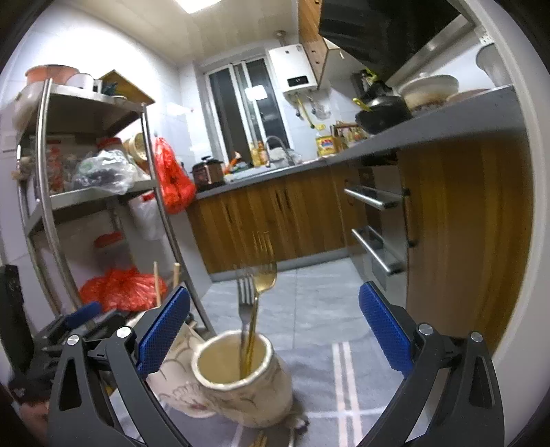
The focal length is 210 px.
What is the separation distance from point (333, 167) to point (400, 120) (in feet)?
2.093

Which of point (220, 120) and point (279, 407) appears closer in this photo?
point (279, 407)

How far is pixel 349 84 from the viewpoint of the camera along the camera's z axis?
1519 mm

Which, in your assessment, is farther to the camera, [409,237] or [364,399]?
[409,237]

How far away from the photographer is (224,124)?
6.873 ft

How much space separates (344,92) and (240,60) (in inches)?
51.25

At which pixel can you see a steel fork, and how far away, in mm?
[245,303], 205 mm

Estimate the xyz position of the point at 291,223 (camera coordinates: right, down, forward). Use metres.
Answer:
(0.120, -0.029, 1.591)

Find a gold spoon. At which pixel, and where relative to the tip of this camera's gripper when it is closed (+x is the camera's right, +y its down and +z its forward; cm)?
[265,275], offset (-1.1, 1.1, 7.5)

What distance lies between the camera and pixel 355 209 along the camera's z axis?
104.2cm

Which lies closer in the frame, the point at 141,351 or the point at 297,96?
the point at 141,351

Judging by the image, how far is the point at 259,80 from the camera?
1.936 metres

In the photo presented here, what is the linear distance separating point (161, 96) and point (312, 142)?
1.511 meters

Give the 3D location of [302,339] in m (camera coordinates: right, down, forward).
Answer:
(0.129, 0.546, 0.923)

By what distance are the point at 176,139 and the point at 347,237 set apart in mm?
1687

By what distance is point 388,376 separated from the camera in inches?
6.86

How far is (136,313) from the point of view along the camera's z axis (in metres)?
0.555

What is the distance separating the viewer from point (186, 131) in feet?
6.064

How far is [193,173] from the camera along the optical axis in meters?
1.684
